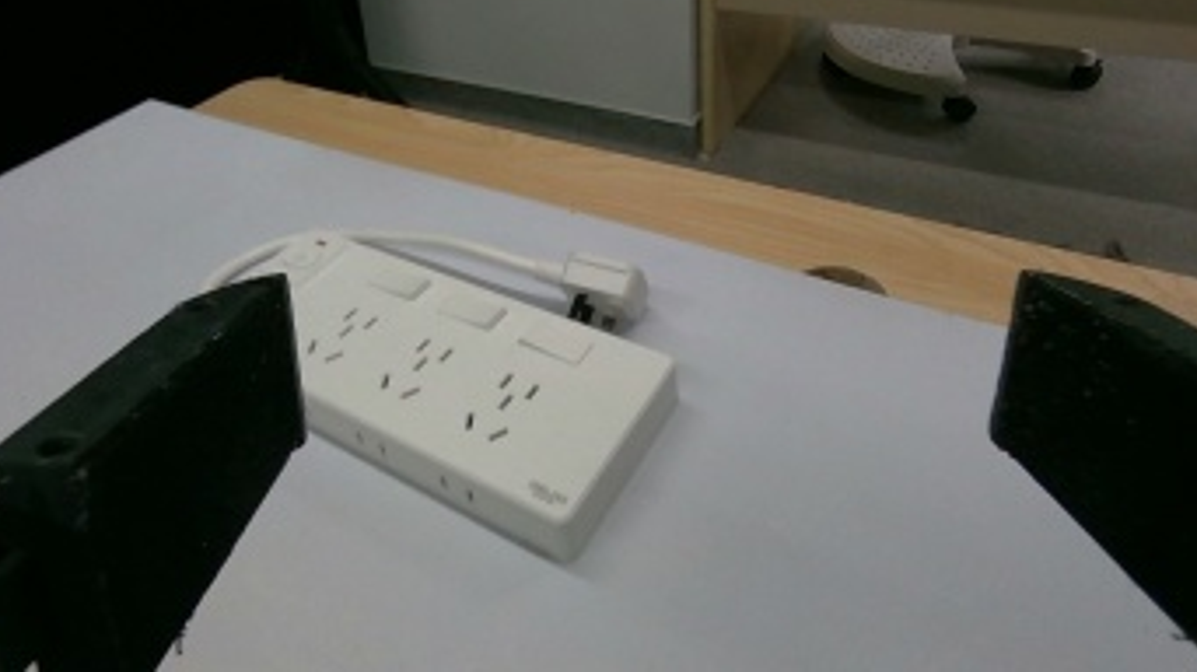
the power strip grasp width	8.7 cm
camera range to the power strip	29.5 cm
